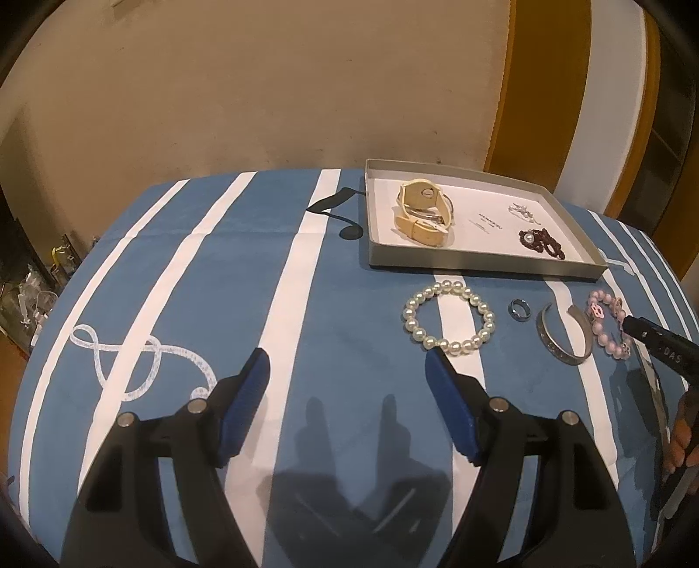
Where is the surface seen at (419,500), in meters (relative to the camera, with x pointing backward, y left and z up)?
(-0.111, -0.040, -0.121)

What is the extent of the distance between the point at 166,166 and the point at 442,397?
0.58m

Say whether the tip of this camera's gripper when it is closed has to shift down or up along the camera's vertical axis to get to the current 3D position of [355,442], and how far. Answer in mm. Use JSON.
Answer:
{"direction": "down", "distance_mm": 57}

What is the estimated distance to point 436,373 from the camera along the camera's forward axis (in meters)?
0.10

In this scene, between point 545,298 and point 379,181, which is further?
point 379,181

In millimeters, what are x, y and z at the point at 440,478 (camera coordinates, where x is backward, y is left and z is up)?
(-120, -54, -112)

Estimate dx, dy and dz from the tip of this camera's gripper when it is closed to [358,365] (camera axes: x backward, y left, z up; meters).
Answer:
(-0.042, -0.007, -0.019)

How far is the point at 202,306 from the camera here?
202 mm

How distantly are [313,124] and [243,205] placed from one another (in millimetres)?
180

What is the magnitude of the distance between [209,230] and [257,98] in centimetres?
23.6

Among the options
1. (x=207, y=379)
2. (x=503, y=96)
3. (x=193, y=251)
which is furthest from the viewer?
(x=503, y=96)

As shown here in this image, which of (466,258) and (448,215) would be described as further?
(448,215)

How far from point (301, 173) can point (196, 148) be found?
224 mm

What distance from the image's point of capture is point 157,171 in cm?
41.0

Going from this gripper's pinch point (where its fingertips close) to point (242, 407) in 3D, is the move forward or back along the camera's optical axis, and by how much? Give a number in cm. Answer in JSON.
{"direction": "back", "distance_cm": 5.2}

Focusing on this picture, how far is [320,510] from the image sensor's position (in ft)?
0.35

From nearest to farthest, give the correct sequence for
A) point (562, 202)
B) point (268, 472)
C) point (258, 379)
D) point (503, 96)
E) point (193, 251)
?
point (258, 379)
point (268, 472)
point (193, 251)
point (503, 96)
point (562, 202)

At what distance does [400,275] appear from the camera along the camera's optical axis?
0.747 feet

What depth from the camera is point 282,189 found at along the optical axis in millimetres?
334

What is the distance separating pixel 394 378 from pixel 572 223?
1.121 ft

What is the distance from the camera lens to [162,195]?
35.3 cm

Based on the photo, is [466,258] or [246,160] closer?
[466,258]

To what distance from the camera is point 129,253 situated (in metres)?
0.25

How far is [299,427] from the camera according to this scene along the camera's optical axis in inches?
5.62

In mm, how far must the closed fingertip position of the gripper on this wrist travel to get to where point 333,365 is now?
46

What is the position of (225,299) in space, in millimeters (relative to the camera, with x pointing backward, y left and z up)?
(-207, 102, -12)

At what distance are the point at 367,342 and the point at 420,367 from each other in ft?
0.13
